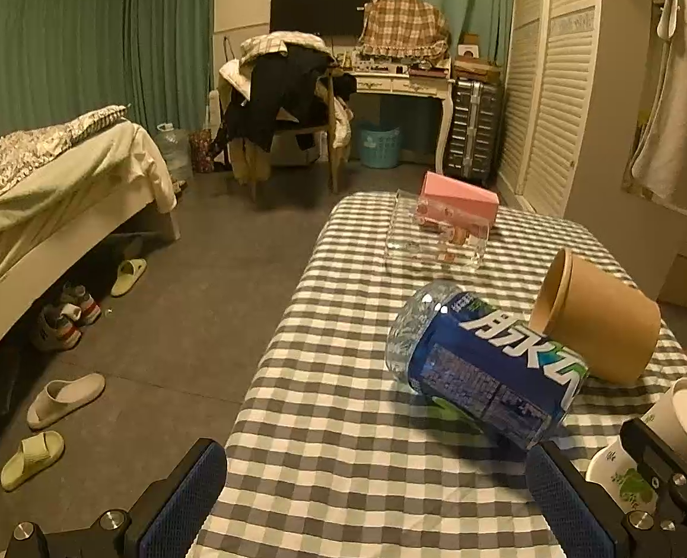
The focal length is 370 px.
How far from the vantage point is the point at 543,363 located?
159 millimetres

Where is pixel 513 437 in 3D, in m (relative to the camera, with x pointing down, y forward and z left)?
(0.077, 0.155, -0.085)

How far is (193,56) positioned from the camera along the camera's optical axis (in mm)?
2561

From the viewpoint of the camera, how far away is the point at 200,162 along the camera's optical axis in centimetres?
255.9

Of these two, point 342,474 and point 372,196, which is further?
point 372,196

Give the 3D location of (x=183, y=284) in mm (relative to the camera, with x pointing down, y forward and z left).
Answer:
(2, 1283, 602)

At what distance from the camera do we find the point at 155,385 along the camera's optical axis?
870 millimetres

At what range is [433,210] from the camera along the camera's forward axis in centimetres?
35.8

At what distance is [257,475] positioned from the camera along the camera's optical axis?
0.175 metres

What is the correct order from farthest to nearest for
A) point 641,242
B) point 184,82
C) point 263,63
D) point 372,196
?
point 184,82 > point 263,63 > point 641,242 > point 372,196

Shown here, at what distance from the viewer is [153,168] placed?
131.6 centimetres

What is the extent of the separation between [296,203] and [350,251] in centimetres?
160.4

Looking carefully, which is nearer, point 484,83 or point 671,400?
point 671,400

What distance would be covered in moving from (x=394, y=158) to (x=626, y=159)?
1.686 m

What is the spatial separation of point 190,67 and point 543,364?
3453 mm

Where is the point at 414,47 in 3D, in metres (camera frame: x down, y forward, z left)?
(-1.584, 2.067, -0.427)

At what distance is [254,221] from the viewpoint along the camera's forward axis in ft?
5.689

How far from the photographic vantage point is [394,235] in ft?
1.294

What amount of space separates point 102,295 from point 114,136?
2.041 feet

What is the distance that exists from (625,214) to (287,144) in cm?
198.0

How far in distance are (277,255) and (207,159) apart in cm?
158.1

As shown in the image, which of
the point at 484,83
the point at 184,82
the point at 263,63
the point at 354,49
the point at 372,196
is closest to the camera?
the point at 372,196

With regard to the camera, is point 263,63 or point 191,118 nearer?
point 263,63
